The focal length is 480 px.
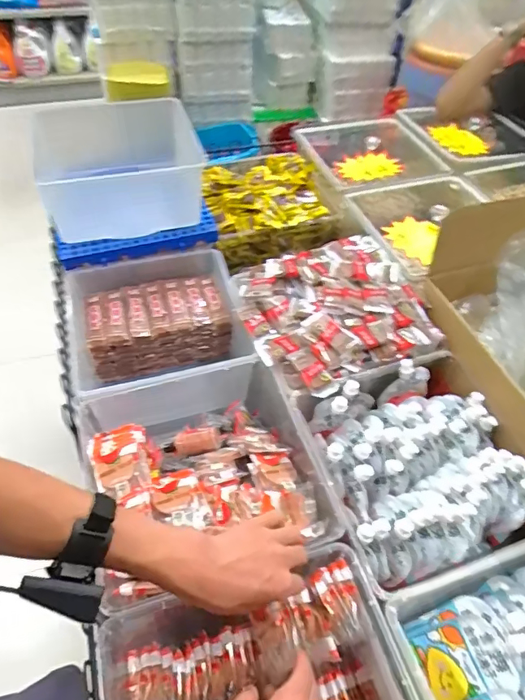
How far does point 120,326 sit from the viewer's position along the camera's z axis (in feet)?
2.765

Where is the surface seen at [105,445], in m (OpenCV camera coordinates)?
(-0.216, 0.131, 0.653)

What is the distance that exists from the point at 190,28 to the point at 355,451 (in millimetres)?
1760

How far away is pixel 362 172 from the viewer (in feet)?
3.508

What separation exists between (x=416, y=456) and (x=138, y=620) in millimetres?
420

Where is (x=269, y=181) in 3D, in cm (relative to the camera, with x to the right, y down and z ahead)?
(1.6, -39.6, 111.7)

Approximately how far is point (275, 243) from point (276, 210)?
0.071 meters

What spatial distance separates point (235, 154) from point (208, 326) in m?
0.588

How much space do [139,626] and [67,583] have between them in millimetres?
188

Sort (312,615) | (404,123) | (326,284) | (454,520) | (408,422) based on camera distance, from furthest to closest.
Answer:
(404,123), (326,284), (408,422), (454,520), (312,615)

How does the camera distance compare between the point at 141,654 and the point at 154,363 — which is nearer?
the point at 141,654

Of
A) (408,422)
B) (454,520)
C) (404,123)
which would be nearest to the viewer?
(454,520)

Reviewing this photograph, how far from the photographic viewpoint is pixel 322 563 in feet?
1.875

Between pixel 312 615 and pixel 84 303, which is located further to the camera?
pixel 84 303

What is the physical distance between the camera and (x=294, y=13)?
2.166m

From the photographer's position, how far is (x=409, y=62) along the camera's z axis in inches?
78.94

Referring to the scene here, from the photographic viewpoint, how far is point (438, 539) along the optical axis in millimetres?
608

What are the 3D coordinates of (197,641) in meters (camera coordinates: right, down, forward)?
(-0.076, 0.340, 0.553)

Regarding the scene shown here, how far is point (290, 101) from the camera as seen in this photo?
2.208 m

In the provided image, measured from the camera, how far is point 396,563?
59.0cm

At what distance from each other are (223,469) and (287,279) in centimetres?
34.8

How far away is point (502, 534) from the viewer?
646 mm

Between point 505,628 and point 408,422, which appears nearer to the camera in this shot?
point 505,628
